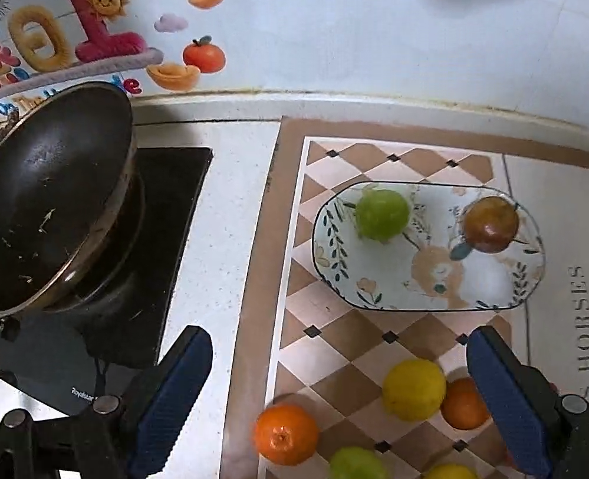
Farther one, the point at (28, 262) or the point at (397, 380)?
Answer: point at (28, 262)
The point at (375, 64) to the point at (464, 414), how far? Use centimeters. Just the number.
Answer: 41.4
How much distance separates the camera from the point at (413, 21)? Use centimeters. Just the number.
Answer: 34.3
